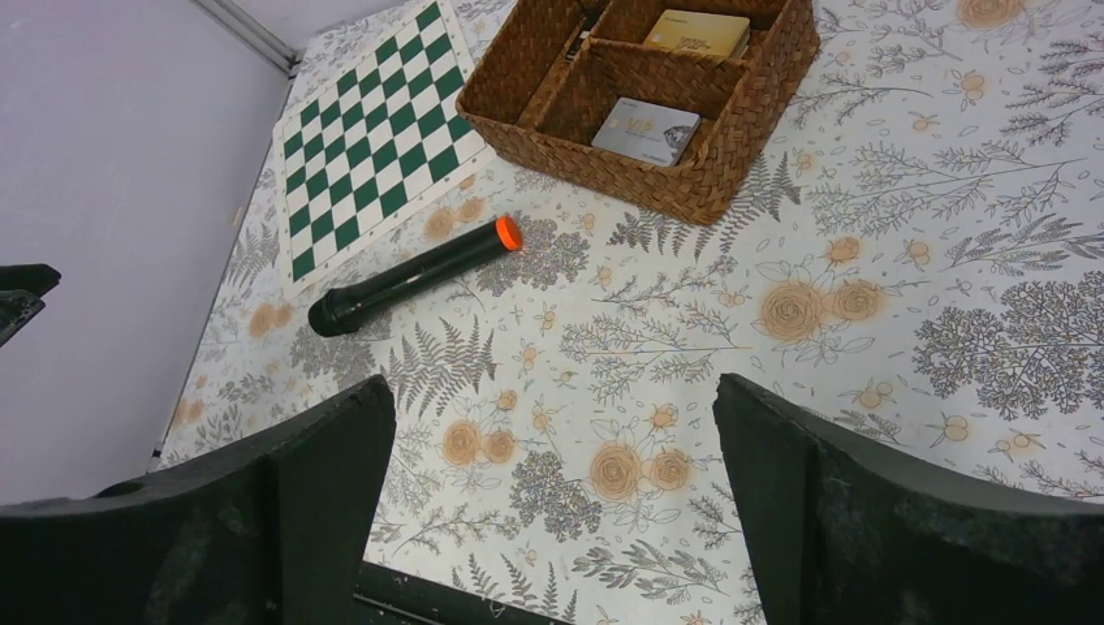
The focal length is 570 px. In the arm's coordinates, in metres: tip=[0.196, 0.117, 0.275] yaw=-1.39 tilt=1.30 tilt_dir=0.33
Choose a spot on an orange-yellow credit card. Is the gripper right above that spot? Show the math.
Orange-yellow credit card: at (703, 33)
Where the gripper would land: (753, 483)
Error right in the image ≈ 0.011 m (as if seen from straight overhead; perspective puts the point's pixel left of the landing spot)
Error up in the image ≈ 0.374 m
Image right, in the arm's axes = (cos(yaw), sin(yaw)) = (cos(-1.39), sin(-1.39)) = (0.180, -0.984)
Image up, in the arm's axes = (-sin(yaw), cos(yaw)) = (0.984, 0.180)
Move = error right · image right + error up · image up = 0.011 · (0.180, -0.984) + 0.374 · (0.984, 0.180) = (0.370, 0.056) m
Target = tip + move = (0.196, 0.117) + (0.370, 0.056) = (0.566, 0.173) m
Distance to move = √(0.370² + 0.056²) = 0.374 m
Lined up (within 0.02 m)? 0.374 ≥ 0.02, so no
